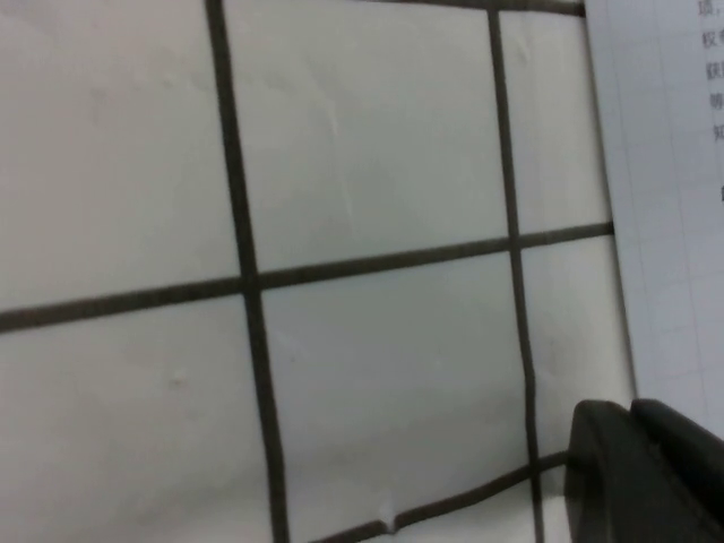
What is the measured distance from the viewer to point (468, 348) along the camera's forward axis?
13.5 cm

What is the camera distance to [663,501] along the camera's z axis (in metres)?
0.081

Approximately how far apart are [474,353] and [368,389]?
0.025 meters

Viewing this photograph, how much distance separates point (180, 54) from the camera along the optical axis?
108mm

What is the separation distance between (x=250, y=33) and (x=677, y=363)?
11.3cm

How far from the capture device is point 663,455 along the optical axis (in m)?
0.093

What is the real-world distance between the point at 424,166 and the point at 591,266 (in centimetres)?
4.7

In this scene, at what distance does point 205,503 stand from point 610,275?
98mm

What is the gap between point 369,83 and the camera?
0.123 meters

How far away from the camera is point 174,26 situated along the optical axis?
107mm

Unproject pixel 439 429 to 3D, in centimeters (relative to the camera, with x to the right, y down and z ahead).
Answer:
(1.6, 2.9, 13.2)

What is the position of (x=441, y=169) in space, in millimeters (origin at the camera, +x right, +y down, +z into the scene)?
(16, -21, 131)

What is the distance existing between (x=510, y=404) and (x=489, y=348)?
0.013 metres

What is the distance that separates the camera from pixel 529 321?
142mm

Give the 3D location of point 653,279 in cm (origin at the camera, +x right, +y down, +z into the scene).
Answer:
(6.4, 0.0, 14.8)

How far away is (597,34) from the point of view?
0.140m

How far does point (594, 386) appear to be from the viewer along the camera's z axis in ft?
0.495

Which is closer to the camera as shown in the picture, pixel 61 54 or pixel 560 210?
pixel 61 54

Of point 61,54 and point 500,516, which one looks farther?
point 500,516

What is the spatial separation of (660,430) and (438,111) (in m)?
0.069

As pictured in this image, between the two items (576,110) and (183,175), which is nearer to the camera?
(183,175)
